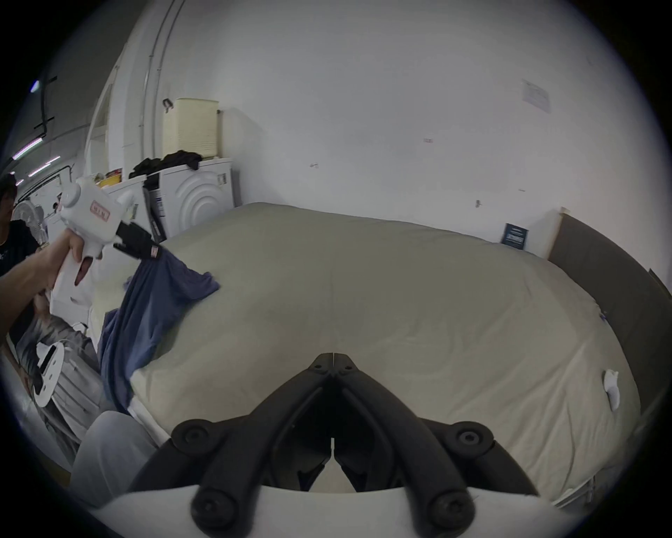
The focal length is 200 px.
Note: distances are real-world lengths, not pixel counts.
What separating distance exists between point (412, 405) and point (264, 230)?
0.786 metres

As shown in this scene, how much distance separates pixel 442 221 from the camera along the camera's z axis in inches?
39.54

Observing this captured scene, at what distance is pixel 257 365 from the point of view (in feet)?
0.931

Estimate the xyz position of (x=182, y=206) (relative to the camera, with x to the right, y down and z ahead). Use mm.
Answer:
(-861, -353, 868)

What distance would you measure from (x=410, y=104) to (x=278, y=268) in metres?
1.048

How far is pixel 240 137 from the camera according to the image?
1144 millimetres

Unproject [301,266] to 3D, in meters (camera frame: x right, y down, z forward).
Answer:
(-0.097, -0.007, 0.554)

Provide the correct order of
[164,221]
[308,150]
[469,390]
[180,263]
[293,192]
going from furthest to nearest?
[293,192] > [308,150] > [164,221] > [180,263] > [469,390]

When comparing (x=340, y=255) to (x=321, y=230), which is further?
(x=321, y=230)

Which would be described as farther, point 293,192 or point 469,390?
point 293,192

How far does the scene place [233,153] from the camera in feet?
4.020

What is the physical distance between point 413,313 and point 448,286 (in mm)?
174

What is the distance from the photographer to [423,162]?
0.897 meters

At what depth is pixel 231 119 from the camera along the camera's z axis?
108.9cm

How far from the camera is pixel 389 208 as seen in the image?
1.077m

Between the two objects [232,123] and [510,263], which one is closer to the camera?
[510,263]

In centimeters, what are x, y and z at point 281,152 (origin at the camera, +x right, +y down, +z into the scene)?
(-35.7, -75.6, 112.3)

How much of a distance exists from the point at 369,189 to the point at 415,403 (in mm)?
1059

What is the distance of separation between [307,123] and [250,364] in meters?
1.250

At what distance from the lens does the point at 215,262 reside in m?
0.557

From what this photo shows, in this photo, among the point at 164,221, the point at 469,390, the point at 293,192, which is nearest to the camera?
the point at 469,390

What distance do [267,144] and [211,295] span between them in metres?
1.151

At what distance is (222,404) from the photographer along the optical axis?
0.216m
